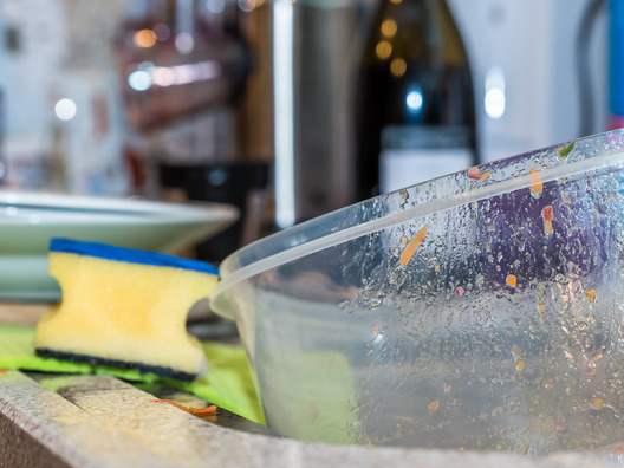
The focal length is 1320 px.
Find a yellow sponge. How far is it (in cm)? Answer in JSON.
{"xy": [123, 307], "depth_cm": 56.3}
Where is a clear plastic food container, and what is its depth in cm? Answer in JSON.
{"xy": [585, 298], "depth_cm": 45.8}
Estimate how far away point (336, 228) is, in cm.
47.6
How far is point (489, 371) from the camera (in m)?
0.466
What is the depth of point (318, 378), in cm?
49.8
